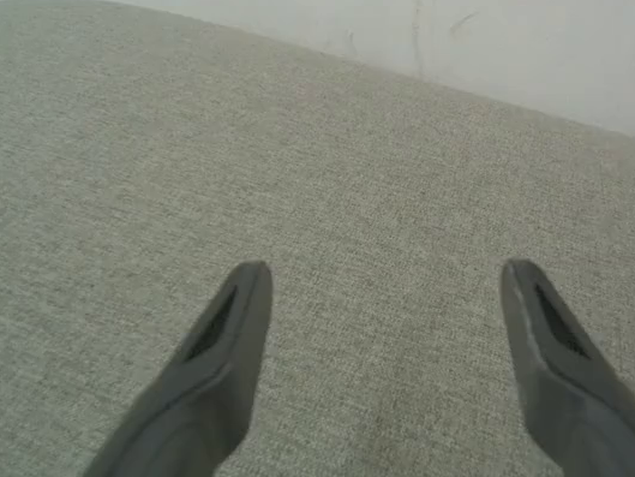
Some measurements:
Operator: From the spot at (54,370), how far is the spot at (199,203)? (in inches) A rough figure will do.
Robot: 3 inches.
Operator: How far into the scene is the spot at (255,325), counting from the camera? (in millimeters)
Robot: 96 millimeters.
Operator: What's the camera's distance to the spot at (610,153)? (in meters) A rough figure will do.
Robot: 0.30 meters.
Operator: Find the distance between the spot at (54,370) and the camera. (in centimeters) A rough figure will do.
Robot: 17 centimeters.
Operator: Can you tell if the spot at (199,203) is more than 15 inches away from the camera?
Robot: No.
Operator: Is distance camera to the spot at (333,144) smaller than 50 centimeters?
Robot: Yes.
